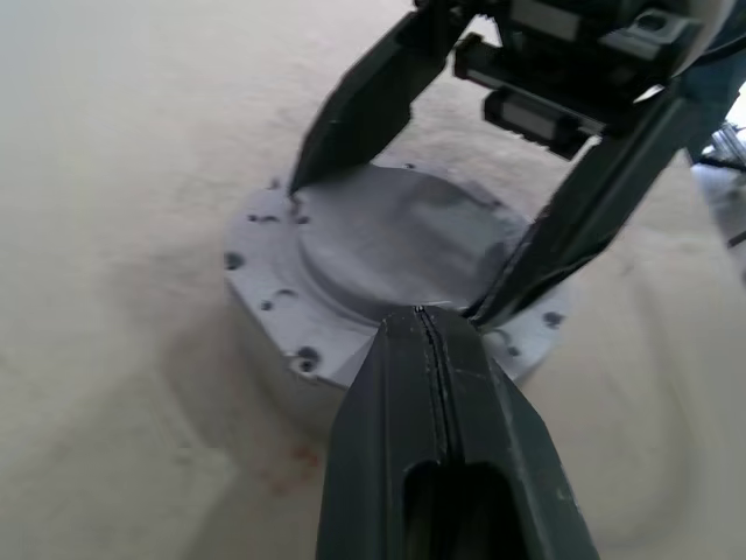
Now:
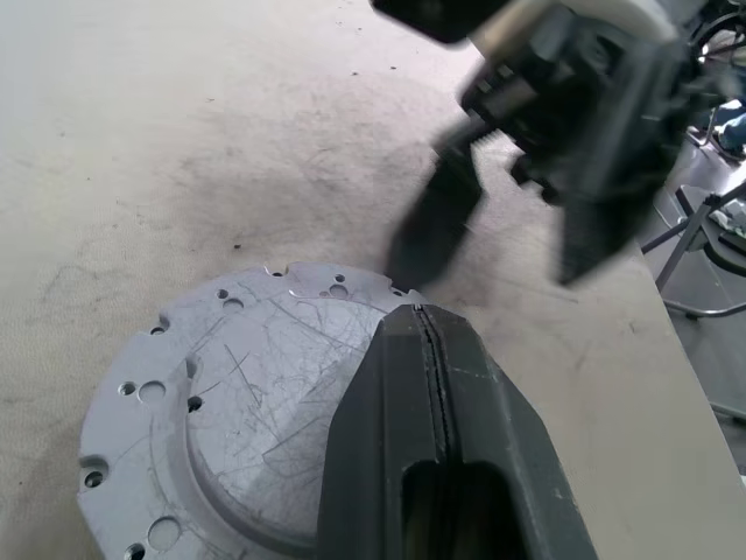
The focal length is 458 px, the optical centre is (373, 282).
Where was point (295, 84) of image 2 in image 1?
hidden
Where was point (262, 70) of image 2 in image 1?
[346, 51]
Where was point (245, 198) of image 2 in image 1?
hidden
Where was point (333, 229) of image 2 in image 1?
hidden
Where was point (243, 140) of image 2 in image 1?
hidden
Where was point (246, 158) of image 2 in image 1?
hidden
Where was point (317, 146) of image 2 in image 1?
hidden
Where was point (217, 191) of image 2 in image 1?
hidden
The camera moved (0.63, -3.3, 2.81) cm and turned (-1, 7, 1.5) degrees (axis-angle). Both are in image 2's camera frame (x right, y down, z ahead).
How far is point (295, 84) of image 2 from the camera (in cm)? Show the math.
Same point in image 1: hidden, so can't triangulate
Estimated depth ≈ 25.3 cm
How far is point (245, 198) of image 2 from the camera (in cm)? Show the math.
Same point in image 1: hidden, so can't triangulate
Estimated depth ≈ 17.6 cm
